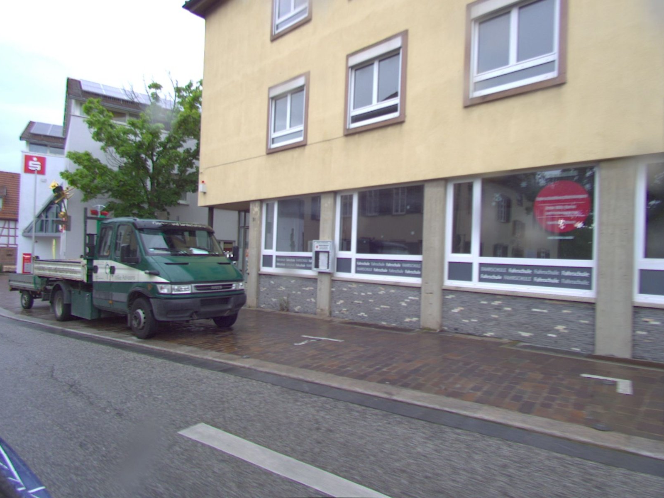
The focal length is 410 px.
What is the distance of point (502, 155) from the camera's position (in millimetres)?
7313

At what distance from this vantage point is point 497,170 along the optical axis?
24.5ft

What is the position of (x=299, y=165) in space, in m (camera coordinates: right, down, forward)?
(-0.87, -2.18, 11.15)

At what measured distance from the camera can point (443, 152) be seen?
320 inches

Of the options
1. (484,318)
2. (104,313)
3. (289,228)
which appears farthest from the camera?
(289,228)

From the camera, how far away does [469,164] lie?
25.5 ft

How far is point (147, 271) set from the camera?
7210 millimetres

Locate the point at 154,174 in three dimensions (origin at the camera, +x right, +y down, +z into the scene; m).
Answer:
(-8.43, -3.46, 19.60)

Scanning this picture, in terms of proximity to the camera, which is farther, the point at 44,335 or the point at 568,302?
the point at 44,335

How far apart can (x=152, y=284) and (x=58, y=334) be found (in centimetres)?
452

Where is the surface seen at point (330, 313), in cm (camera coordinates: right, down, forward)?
(-4, 157, 1030)

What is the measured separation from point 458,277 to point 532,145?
8.67 ft

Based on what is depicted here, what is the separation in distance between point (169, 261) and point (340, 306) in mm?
4254

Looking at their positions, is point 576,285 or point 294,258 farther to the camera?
point 294,258

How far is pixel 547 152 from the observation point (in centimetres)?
684

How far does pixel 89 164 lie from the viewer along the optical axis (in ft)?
57.3

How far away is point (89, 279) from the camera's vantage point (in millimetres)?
8831

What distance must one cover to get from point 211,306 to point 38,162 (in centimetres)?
2908

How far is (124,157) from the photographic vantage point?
1924 centimetres

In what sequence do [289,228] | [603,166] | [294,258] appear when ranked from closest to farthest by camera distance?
[603,166] < [294,258] < [289,228]

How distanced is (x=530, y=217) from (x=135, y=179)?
1627 cm

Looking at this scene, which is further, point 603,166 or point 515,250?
point 515,250

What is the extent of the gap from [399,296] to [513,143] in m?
3.69
